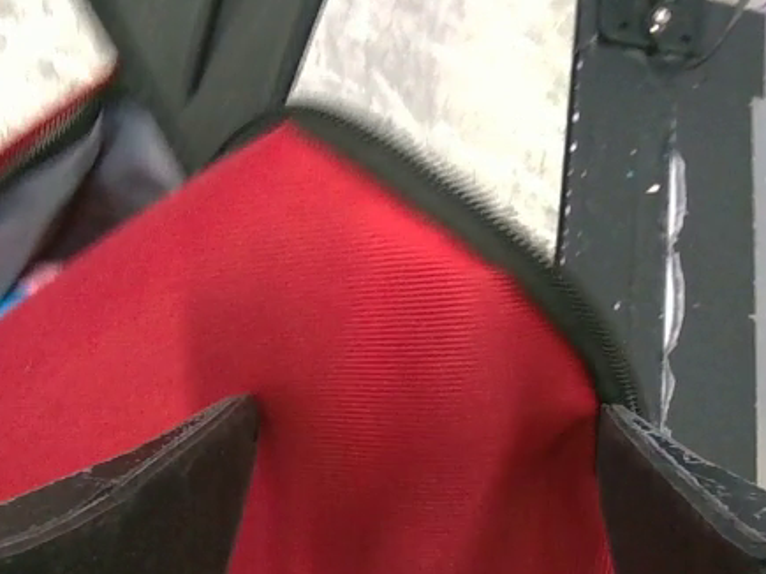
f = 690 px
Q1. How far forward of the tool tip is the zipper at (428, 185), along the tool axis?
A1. about 1.2 in

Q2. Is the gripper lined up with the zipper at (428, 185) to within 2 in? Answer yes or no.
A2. yes

